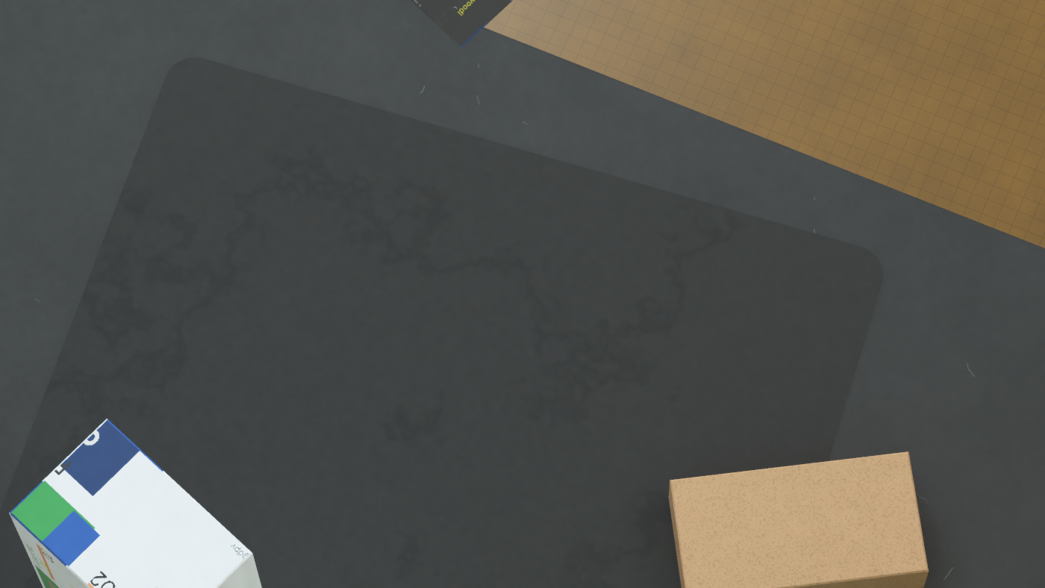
How much is the distance from pixel 496,260 to the box near 802,526 in metres? Digits only.
0.21

What's the depth to pixel 496,260 in metres? Digits only.
1.92

Where along the depth axis is pixel 697,559, counting from the camera in metres? Digits only.
1.83

quick check: pixel 897,101 or pixel 768,502 closer to cam?
pixel 768,502

Say the depth of the box near 802,526. I need it in metres. Digits only.
1.84

Between pixel 768,502 and pixel 707,493, what's the distance in metres? Digits only.
0.03

